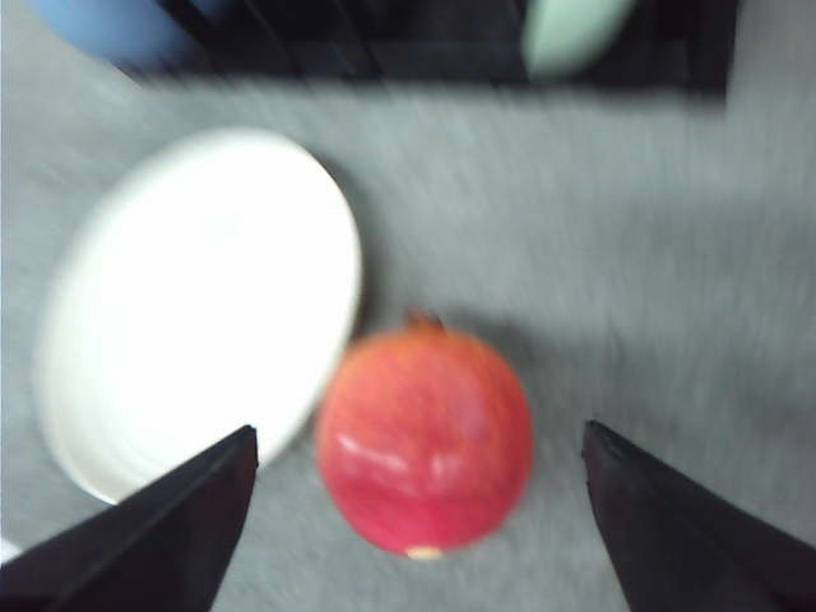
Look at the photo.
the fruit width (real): 7.4 centimetres
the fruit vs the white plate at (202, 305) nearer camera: The fruit
